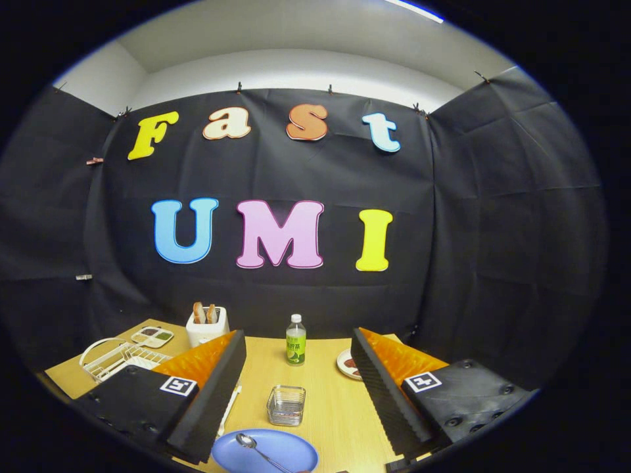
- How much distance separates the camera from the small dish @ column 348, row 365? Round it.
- Approximately 54 centimeters.
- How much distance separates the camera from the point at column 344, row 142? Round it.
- Approximately 90 centimeters.
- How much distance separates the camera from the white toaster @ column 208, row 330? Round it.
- Approximately 50 centimeters.
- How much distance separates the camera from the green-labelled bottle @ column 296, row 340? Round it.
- Approximately 54 centimeters.
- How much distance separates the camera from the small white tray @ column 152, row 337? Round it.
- Approximately 54 centimeters.
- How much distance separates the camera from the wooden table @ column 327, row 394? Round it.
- Approximately 41 centimeters.
